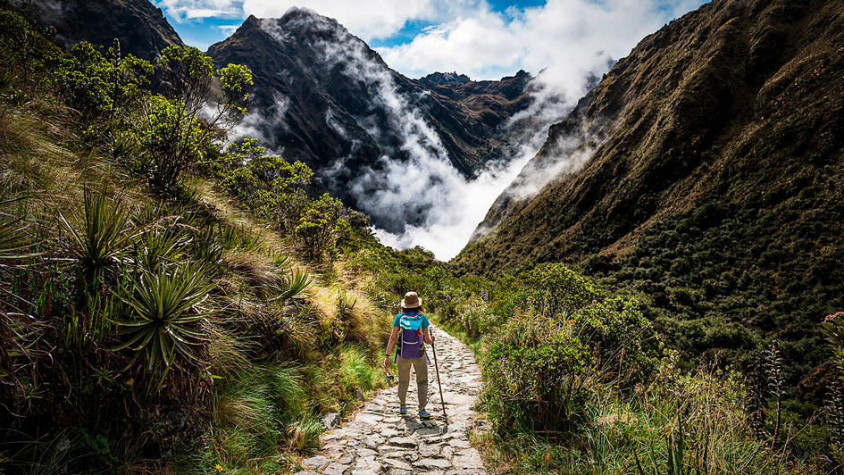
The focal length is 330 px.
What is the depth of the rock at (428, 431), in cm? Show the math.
Edge pixels: (414, 433), (443, 433)
Physical span ≈ 40.0 cm
Apparent span = 443 − 414 = 29 px
Depth = focal length × physical span / apparent span = 330 × 40.0 / 29 = 455.2 cm
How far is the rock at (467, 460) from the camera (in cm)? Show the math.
Edge pixels: (451, 463), (482, 463)
Physical span ≈ 33.9 cm
Apparent span = 482 − 451 = 31 px
Depth = focal length × physical span / apparent span = 330 × 33.9 / 31 = 360.9 cm
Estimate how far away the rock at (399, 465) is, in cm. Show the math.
Edge pixels: (387, 468), (412, 468)
Physical span ≈ 27.9 cm
Apparent span = 412 − 387 = 25 px
Depth = focal length × physical span / apparent span = 330 × 27.9 / 25 = 368.3 cm
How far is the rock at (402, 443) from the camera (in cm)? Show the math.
Edge pixels: (388, 440), (417, 444)
Physical span ≈ 37.3 cm
Apparent span = √((417 − 388)² + (444 − 440)²) = 29 px
Depth = focal length × physical span / apparent span = 330 × 37.3 / 29 = 424.4 cm
